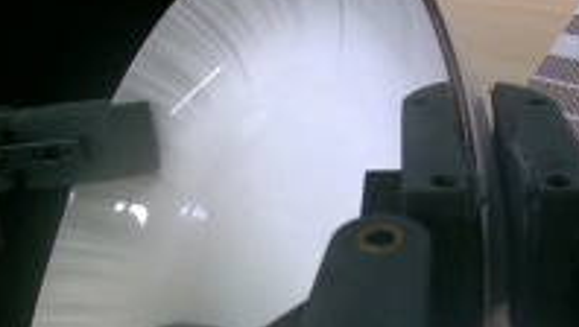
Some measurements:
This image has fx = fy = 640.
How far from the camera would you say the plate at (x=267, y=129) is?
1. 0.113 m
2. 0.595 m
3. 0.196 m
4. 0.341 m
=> 3.
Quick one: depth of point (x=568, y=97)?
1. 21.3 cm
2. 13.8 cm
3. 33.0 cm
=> 1.
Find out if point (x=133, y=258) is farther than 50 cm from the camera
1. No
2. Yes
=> 1.
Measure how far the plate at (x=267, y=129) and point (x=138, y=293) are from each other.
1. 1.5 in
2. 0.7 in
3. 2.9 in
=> 3.
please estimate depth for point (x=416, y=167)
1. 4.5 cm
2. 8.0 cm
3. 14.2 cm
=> 2.
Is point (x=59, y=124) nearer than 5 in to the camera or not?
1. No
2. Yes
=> 1.
